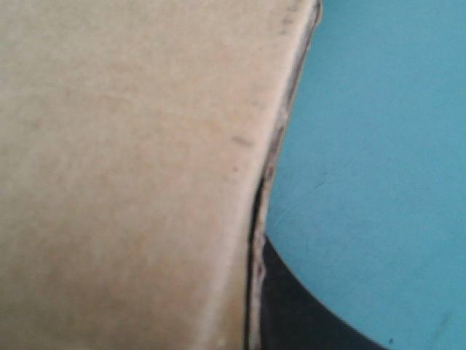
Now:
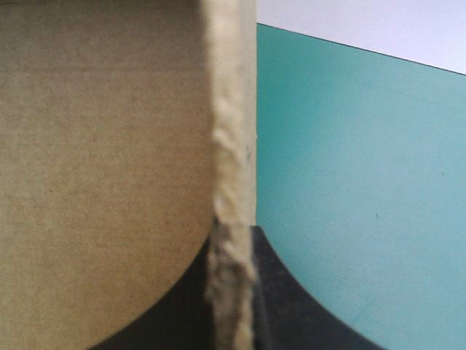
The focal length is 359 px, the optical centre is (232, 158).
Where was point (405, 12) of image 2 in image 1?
out of view
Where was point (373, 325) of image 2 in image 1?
[458, 272]
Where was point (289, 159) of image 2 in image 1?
[349, 28]
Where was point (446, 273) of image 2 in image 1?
out of view
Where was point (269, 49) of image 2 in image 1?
out of view
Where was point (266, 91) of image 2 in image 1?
out of view
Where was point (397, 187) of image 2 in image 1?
out of view
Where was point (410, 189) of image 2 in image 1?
out of view
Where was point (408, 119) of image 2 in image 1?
out of view
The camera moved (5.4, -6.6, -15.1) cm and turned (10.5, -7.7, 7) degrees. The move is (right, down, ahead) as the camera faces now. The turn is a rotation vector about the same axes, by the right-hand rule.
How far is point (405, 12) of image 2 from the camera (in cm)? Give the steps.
Same point in image 1: out of view, so can't triangulate
Depth ≈ 51.0 cm
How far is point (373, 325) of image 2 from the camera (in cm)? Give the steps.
Same point in image 1: (458, 272)
Lens distortion: small
Corrected for the turn = (458, 272) rotated by (-10.5, 7.7, -7) degrees = (574, 329)
Disparity in x = 574 - 373 = 201 px
Pixels from centre = 574 - 232 = 342 px
Depth = (focal length × move right - pixels from centre × move ahead) / disparity = (359 × 5.4 - 342 × (-15.1)) / 201 = (1938.6 - (-5164.2)) / 201 = 7102.8 / 201 = 35.3 cm
